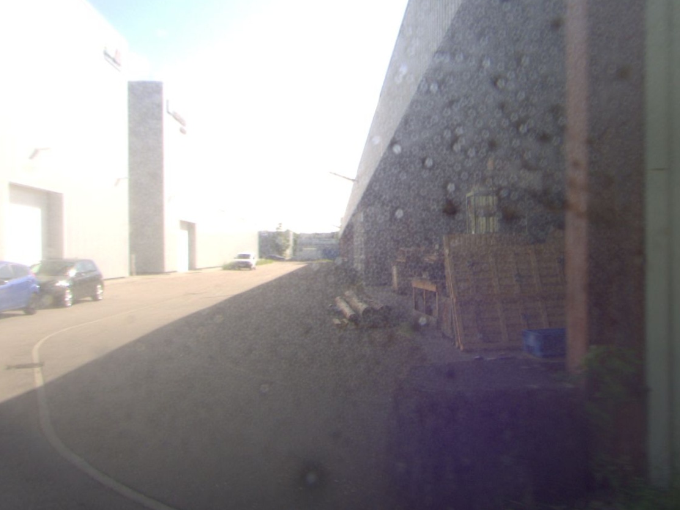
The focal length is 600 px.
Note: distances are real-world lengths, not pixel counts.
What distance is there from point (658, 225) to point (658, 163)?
34 centimetres

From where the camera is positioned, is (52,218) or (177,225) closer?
(52,218)

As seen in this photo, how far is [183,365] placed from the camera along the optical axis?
28.9 ft

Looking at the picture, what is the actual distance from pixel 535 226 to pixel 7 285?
517 inches

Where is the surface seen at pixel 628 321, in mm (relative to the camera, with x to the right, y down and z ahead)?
(1676, 375, 3331)

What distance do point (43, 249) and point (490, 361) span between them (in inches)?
1076

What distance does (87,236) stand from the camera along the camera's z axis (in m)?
33.3

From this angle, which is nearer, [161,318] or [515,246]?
[515,246]

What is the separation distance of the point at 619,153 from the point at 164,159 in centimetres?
4821

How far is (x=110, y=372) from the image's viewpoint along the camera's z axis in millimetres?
8799

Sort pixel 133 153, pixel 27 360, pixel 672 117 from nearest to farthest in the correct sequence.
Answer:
pixel 672 117, pixel 27 360, pixel 133 153

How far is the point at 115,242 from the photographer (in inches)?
1479

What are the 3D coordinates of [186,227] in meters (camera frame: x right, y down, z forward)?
(-14.16, -2.41, 58.02)

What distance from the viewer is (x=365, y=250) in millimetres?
29669

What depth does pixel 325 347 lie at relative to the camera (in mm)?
9634

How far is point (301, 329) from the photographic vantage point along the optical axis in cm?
1188

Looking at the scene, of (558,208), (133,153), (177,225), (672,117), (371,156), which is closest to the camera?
(672,117)

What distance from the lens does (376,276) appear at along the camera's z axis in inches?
1039

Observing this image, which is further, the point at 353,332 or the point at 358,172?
the point at 358,172

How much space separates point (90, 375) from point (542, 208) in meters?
8.07

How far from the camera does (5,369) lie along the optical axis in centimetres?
948

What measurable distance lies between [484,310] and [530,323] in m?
0.72

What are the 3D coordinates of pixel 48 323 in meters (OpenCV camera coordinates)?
(-6.99, 1.61, 15.31)
